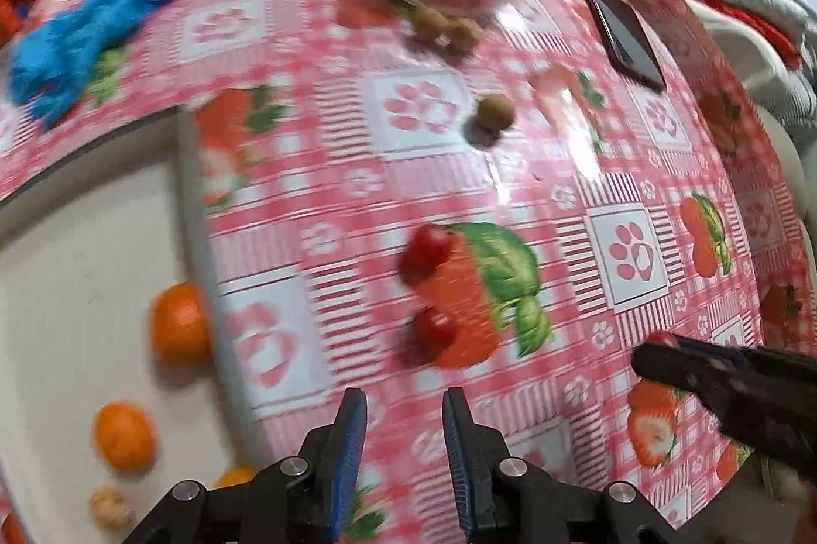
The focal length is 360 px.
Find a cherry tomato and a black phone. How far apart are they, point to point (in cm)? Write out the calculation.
Cherry tomato: at (432, 329), depth ~ 17.4 cm
Black phone: at (627, 44), depth ~ 25.2 cm
Gap in the image plane ~ 36.5 cm
Depth gap = 25.2 - 17.4 = 7.8 cm
Total distance = sqrt(gap in the image plane**2 + depth gap**2) = sqrt(36.5**2 + 7.8**2) = 37.3 cm
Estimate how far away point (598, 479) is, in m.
0.201
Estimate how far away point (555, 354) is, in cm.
20.3
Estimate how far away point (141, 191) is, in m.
0.165
